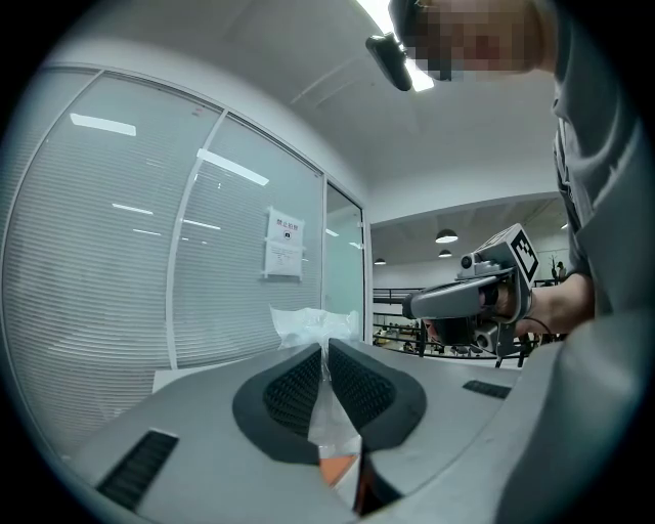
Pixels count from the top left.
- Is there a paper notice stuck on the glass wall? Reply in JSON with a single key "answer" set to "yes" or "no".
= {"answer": "yes"}
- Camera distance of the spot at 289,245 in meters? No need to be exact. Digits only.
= 1.1
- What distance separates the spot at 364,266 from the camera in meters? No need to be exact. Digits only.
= 2.1
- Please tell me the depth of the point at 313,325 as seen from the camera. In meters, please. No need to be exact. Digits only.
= 0.1
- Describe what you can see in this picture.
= Your gripper's two dark textured pads are around a piece of clear plastic in an office-like room with glass walls and blinds, while a person in grey on the right holds a gripper-like device with a black-and-white marker on it.
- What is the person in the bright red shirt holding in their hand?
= The shirt is grey; they're holding a gripper-like device.
